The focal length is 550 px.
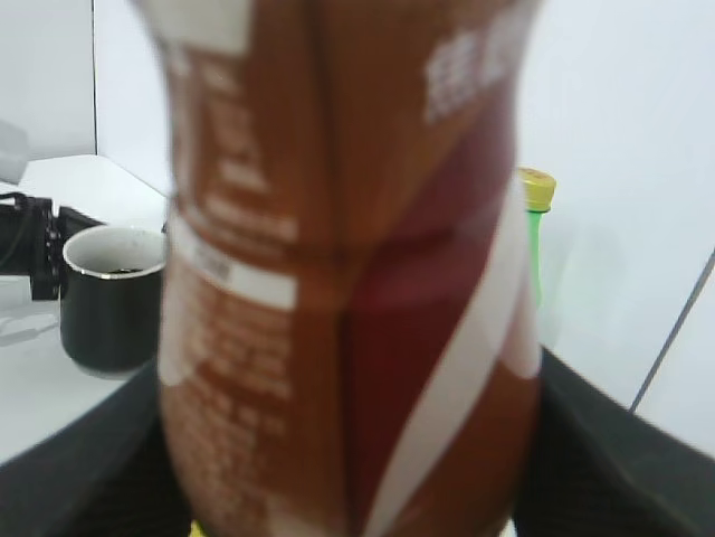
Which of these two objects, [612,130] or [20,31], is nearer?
[612,130]

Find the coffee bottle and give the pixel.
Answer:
[336, 269]

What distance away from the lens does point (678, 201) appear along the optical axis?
0.41 metres

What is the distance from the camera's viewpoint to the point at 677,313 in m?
0.43

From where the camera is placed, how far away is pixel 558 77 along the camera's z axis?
17.81 inches

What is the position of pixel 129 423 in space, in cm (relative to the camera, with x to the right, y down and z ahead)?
(-3.4, 2.5, 8.0)

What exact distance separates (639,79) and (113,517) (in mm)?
452

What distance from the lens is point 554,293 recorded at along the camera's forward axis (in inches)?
19.43

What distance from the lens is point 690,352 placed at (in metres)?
0.43

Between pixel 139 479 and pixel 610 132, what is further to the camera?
pixel 610 132

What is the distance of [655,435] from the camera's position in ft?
0.25

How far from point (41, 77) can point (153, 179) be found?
208mm

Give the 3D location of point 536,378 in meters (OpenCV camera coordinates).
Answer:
(0.029, 0.021, 0.091)

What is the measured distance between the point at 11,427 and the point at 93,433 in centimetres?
40.6

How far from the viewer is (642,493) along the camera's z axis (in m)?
0.06

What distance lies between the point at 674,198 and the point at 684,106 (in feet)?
0.22

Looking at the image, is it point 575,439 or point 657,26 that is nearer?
point 575,439

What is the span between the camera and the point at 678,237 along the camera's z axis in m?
0.42
